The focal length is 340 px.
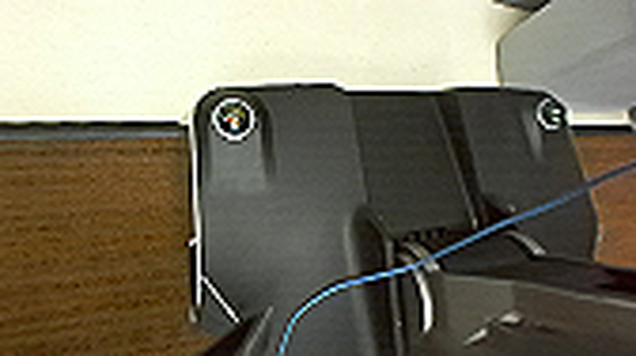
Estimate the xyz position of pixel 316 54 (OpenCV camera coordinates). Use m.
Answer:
(-0.004, -0.290, 0.808)

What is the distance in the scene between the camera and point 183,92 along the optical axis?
0.704 meters

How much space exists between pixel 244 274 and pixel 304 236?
0.087 metres

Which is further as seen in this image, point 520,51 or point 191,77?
point 520,51

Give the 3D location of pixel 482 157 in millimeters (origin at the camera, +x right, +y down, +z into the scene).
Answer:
(261, -33, 545)

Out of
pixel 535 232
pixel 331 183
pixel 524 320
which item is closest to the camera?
pixel 524 320

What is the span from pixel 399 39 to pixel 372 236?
2.077 feet

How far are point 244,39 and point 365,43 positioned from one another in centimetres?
29.7

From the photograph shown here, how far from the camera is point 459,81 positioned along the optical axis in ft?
3.018

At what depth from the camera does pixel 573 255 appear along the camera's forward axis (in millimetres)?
550

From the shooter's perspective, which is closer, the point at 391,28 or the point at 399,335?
the point at 399,335

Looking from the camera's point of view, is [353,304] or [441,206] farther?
[441,206]

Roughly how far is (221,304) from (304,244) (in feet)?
0.397

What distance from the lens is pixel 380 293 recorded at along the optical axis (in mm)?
412

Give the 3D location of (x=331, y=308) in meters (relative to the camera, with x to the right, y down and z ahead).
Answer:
(0.016, 0.160, 0.421)

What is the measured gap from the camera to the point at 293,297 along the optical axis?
1.375ft

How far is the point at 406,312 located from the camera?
1.271ft

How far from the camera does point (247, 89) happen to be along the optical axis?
18.49 inches

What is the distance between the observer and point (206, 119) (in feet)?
1.449

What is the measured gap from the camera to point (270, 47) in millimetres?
776

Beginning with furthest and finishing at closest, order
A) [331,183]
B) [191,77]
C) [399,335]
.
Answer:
[191,77] → [331,183] → [399,335]

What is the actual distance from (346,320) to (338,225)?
0.381ft

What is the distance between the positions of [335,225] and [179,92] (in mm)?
461
